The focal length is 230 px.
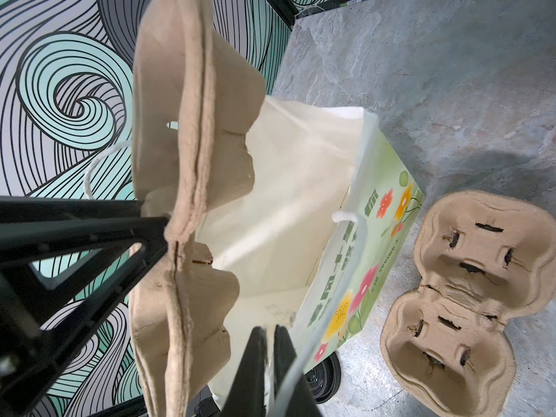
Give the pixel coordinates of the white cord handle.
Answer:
(346, 217)

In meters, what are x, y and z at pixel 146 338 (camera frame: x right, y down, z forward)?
(-0.085, 0.079, 0.149)

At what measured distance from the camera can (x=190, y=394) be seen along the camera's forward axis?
0.378 feet

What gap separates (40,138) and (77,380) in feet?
1.566

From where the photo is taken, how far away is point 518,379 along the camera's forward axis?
0.262 m

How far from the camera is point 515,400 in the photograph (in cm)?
26.1

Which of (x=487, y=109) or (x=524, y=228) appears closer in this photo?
(x=524, y=228)

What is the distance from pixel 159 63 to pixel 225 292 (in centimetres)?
13.4

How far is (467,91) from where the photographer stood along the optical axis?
1.077ft

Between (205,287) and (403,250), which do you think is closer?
(205,287)

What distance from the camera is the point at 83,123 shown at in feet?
1.245

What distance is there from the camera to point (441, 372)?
275 millimetres

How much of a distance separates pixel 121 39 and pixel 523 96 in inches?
23.04

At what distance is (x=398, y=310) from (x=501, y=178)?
19.4 centimetres

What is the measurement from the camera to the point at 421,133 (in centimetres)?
35.6

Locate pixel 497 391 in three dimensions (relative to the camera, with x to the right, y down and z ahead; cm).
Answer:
(19.6, 15.4, 22.2)

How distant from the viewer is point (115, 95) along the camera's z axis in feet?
1.313

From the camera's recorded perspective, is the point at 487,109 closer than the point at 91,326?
No
